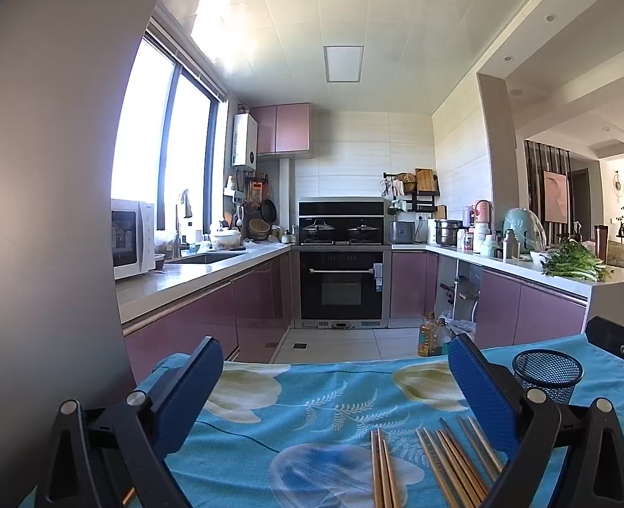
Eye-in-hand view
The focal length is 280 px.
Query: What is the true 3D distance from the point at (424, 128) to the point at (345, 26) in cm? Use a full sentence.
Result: From the point at (424, 128) to the point at (345, 26) it is 179 cm.
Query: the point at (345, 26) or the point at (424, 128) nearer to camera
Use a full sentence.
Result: Of the point at (345, 26) and the point at (424, 128), the camera is closer to the point at (345, 26).
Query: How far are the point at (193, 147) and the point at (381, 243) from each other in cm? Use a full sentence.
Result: The straight-line distance between the point at (193, 147) and the point at (381, 243) is 190 cm.
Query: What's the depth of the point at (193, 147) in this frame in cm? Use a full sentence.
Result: The point at (193, 147) has a depth from the camera of 206 cm.
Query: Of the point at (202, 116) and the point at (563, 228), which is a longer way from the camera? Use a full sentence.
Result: Depth comparison of the point at (202, 116) and the point at (563, 228): the farther is the point at (563, 228).
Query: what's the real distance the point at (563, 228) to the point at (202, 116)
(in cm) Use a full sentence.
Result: The segment joining the point at (563, 228) and the point at (202, 116) has a length of 449 cm.
